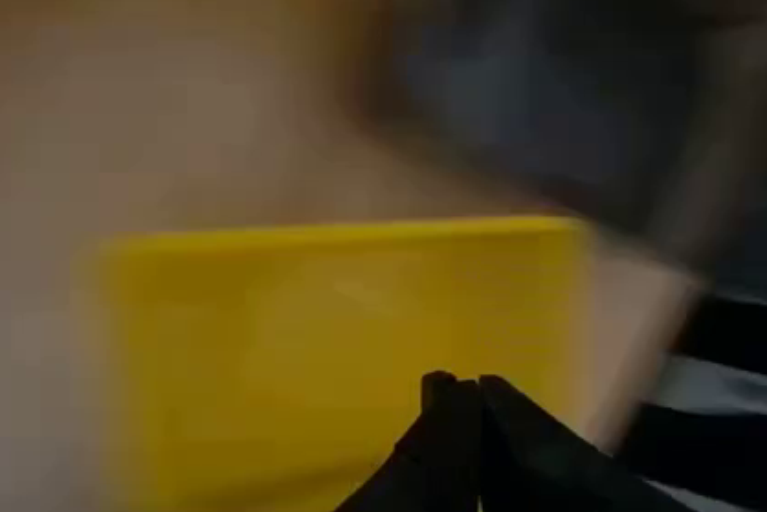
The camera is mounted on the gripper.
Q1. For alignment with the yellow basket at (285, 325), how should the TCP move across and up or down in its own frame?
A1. Move the gripper 2.6 in left and 1.3 in down.

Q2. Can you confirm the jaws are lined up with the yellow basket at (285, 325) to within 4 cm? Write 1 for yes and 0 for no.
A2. 0

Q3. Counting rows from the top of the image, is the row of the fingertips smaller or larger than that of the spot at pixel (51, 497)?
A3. The row number is smaller for the fingertips.

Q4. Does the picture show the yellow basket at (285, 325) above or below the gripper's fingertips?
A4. The yellow basket at (285, 325) appears above the gripper's fingertips in the picture.

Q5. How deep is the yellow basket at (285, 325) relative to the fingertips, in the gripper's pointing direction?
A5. I'd say 4.8 in.

